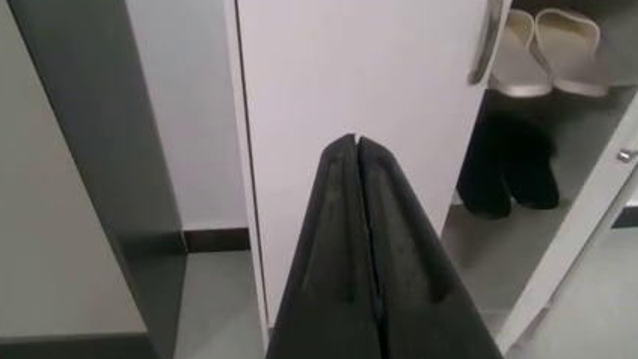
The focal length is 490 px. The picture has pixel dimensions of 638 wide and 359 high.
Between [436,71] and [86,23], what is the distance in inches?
14.63

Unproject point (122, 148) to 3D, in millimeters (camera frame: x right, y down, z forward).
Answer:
(-252, -40, 633)

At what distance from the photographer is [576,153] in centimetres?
68.7

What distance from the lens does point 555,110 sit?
738mm

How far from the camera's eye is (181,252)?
947mm

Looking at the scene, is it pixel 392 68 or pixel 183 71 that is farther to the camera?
pixel 183 71

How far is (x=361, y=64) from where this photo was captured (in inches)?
17.56

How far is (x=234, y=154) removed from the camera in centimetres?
85.0

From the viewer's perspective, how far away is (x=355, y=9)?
1.346 feet

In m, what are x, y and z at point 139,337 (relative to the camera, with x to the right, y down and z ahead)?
(-0.273, 0.240, 0.750)

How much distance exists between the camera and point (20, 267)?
610mm

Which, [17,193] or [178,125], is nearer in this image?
[17,193]

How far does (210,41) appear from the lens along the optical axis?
702mm

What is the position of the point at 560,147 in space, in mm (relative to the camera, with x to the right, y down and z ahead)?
(357, -48, 726)

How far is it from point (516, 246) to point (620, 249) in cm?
36.3

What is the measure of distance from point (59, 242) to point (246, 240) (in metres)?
0.440

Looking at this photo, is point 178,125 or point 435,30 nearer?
point 435,30

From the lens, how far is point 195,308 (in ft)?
3.002

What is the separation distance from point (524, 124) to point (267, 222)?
0.431 metres

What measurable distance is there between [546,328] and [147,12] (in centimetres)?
85.8

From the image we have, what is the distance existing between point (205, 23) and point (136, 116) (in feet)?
0.537
